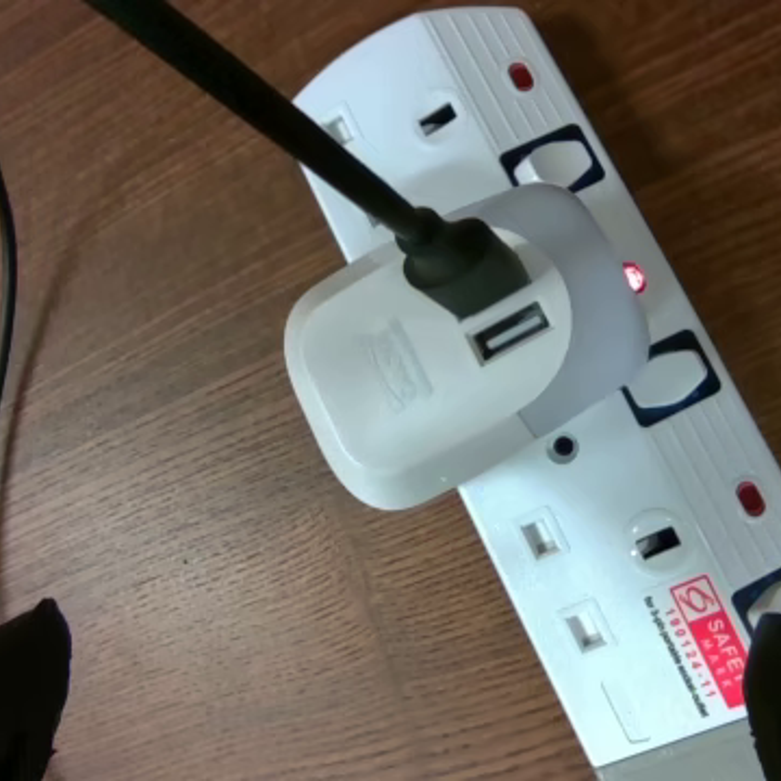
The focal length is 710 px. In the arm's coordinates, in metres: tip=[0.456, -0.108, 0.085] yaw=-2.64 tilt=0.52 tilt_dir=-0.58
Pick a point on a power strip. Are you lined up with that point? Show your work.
Power strip: at (643, 528)
Spot straight below the gripper: (487, 548)
Error right in the picture ≈ 0.033 m
Error up in the picture ≈ 0.007 m
Picture right, in the arm's axes = (cos(yaw), sin(yaw)) = (cos(-2.64), sin(-2.64)) = (-0.877, -0.481)
Picture up, in the arm's axes = (-sin(yaw), cos(yaw)) = (0.481, -0.877)
Move = error right · picture right + error up · picture up = 0.033 · (-0.877, -0.481) + 0.007 · (0.481, -0.877) = (-0.026, -0.022) m
Goal = tip + move = (0.456, -0.108) + (-0.026, -0.022) = (0.430, -0.130) m
Distance to move = √((-0.026)² + (-0.022)²) = 0.034 m
Lined up (within 0.02 m)? 0.034 ≥ 0.02, so no
